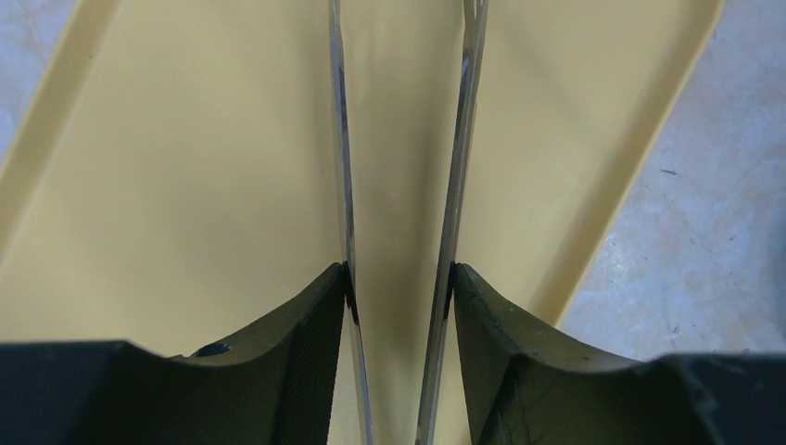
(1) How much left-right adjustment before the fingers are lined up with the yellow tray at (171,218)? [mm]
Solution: left 94 millimetres
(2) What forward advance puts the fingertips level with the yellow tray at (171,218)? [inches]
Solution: ~1.0 inches
